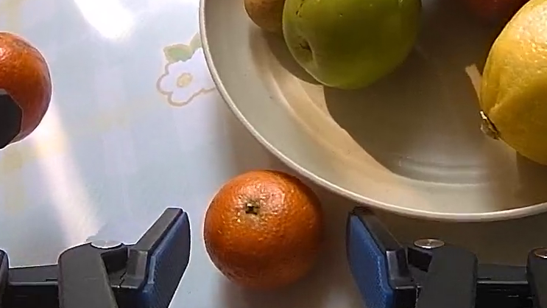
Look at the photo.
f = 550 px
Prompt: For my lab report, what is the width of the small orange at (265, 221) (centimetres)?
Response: 3.7 centimeters.

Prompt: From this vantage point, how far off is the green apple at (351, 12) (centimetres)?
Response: 17.3 centimeters.

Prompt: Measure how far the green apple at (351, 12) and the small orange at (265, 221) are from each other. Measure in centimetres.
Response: 7.0 centimeters.

